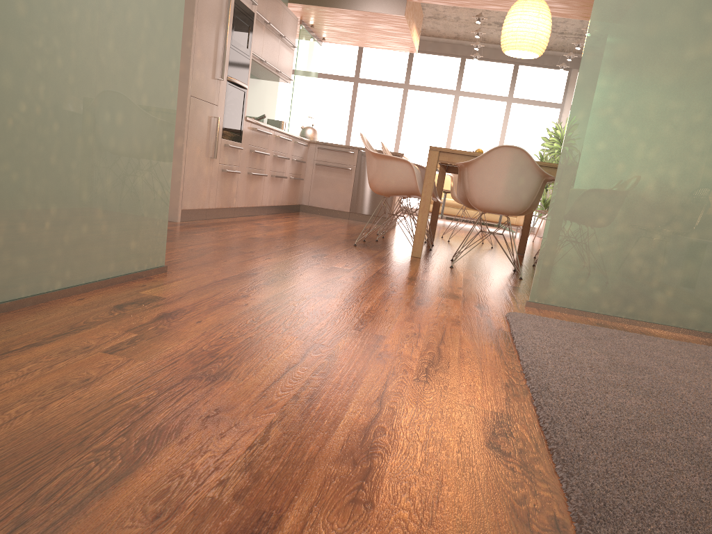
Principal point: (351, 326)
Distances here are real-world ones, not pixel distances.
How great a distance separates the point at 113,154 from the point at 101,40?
0.35m

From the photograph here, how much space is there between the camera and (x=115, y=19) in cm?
195

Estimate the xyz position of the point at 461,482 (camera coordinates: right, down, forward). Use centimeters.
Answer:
(20, 28, 109)

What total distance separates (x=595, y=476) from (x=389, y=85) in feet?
40.1

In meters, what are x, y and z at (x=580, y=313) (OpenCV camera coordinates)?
(1.15, -0.07, 3.08)

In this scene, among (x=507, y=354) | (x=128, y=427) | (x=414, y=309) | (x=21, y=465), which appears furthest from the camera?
(x=414, y=309)

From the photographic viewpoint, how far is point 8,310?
170 centimetres

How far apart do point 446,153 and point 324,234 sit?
1.36 m

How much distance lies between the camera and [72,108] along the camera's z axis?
5.98 ft

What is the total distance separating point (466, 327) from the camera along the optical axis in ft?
7.90

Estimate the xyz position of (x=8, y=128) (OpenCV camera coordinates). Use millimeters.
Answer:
(-888, -514, 1590)

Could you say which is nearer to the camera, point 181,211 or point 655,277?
point 655,277

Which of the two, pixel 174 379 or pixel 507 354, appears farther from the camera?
pixel 507 354

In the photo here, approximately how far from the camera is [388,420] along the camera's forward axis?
1331 mm

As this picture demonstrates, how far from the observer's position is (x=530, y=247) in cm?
782

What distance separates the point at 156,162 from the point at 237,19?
316cm

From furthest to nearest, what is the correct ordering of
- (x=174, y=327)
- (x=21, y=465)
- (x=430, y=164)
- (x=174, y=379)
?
(x=430, y=164) → (x=174, y=327) → (x=174, y=379) → (x=21, y=465)

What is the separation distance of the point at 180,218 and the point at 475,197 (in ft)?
7.08

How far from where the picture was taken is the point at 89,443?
1.03m

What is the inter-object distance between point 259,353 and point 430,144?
11473mm

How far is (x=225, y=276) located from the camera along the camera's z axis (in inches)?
107

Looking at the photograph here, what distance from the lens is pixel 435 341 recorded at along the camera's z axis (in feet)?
6.91

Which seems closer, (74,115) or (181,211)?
(74,115)
